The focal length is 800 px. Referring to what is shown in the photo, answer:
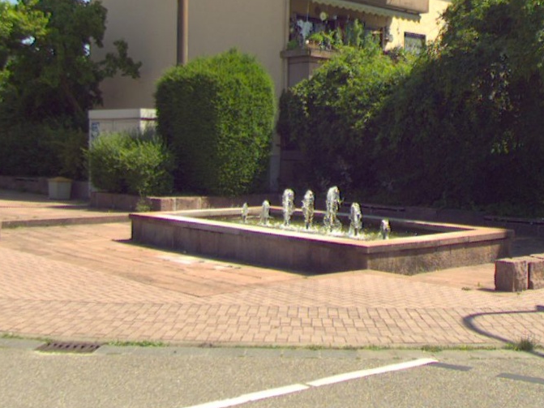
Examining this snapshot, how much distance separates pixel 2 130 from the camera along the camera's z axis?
3285cm

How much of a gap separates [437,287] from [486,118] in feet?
27.4

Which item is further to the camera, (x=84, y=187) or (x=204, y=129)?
(x=84, y=187)

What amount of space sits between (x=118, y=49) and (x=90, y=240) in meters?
14.9

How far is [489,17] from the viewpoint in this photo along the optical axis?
16.0 m

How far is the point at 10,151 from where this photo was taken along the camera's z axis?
94.7 ft

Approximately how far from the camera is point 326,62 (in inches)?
772

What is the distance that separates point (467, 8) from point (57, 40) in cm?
1506

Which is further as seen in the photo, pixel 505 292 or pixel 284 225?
pixel 284 225

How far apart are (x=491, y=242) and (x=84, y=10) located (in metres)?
18.1

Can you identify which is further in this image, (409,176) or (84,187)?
(84,187)

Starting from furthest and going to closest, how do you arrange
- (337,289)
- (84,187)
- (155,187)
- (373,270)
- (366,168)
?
(84,187)
(366,168)
(155,187)
(373,270)
(337,289)

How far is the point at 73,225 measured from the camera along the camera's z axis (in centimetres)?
1714

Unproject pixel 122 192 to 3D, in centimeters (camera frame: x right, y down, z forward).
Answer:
(-374, -28, 2036)

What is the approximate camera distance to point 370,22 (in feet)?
88.7

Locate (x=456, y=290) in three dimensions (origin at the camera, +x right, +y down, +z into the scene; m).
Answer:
(2.08, 0.93, 9.04)

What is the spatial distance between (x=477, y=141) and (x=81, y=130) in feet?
53.1

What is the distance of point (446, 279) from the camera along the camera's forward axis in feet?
35.5

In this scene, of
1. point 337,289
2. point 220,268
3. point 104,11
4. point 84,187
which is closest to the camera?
point 337,289

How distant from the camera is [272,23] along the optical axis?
24.2 m

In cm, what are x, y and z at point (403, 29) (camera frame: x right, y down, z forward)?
(468, -594, 2816)

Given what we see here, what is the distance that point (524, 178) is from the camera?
1754 centimetres

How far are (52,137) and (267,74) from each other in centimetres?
895
